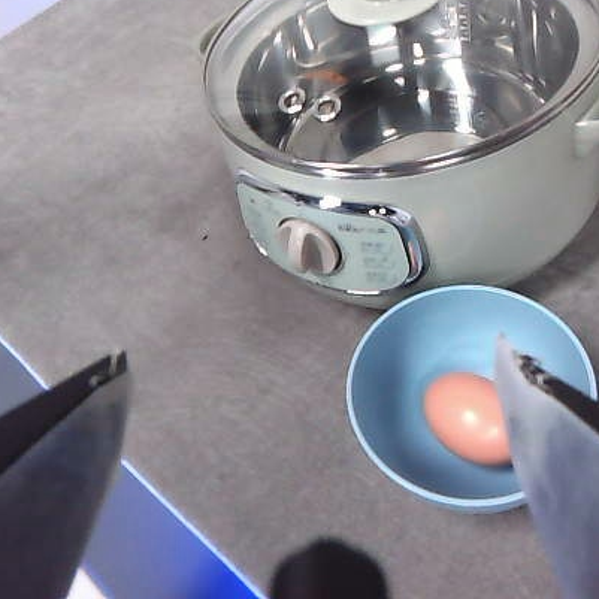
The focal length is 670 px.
Prompt: To reach the egg seen at (460,401) from the image centre, should the gripper move away from or towards the image's left edge?
Response: Away from.

Prompt: If I push the egg seen at (460,401) from its left side, will it move toward the centre or away from the centre of the photo?
Response: Away from the centre.

Prompt: For the slowest grab of the lid seen at (414,50), should the gripper parked at the left or right edge of the picture be used?
Response: Left.

